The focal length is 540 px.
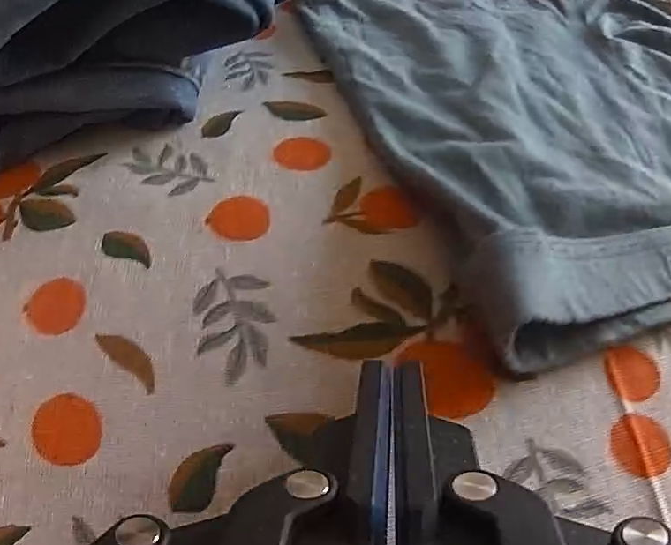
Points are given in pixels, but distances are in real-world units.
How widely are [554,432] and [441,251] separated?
0.220 feet

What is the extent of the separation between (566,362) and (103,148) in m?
0.179

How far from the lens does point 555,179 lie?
18.2 cm

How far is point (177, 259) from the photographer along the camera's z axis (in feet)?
0.530

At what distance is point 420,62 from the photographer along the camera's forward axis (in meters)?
0.235

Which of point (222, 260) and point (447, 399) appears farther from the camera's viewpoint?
point (222, 260)

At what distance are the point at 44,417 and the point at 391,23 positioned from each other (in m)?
0.236

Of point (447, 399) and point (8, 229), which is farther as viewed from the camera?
point (8, 229)

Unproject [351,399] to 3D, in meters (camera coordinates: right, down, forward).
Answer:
(0.004, 0.032, 0.136)

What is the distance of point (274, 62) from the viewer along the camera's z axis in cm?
23.9

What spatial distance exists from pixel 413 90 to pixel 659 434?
0.164m

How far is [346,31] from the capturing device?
0.829ft

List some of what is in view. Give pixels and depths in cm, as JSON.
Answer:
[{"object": "orange-print bedspread", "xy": [71, 325], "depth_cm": 14.4}]

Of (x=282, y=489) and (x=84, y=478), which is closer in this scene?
(x=282, y=489)

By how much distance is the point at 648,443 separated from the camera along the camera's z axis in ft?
0.418

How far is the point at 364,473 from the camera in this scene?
8.4 centimetres

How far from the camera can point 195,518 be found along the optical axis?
113 millimetres

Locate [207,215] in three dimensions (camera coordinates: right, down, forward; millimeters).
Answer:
(-42, -18, 174)
